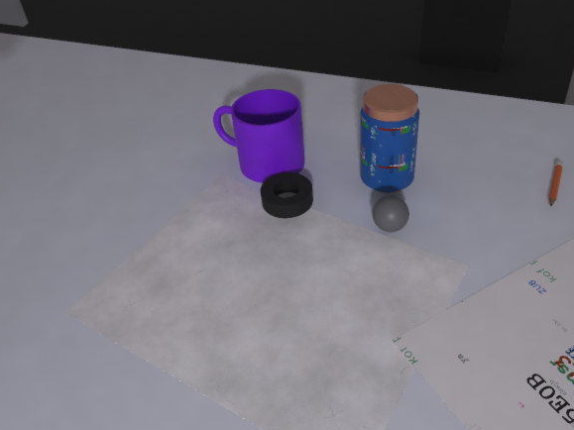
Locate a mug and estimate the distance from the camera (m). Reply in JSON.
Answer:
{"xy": [265, 142], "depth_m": 0.652}

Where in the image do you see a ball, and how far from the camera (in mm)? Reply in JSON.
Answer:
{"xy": [391, 213], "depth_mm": 586}

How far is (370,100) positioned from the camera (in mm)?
603

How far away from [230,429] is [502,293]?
28.1cm

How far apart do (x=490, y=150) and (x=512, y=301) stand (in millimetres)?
248

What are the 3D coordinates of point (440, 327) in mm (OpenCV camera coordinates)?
(141, 103, 517)

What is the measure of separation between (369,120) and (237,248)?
200 millimetres

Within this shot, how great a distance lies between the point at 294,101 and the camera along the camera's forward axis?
2.242 feet

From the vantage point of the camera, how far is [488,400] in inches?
18.16

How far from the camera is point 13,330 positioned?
55.8 centimetres

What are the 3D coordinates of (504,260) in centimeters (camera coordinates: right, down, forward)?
(22.3, 4.6, 57.1)

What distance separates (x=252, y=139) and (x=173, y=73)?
0.344 metres

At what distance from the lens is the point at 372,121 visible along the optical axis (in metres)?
0.603

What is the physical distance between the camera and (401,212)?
0.588 m

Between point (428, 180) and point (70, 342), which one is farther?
point (428, 180)

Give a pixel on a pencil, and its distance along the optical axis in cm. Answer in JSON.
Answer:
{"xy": [555, 182], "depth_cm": 64.1}

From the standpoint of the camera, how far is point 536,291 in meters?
0.537

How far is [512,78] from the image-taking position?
82.15 inches
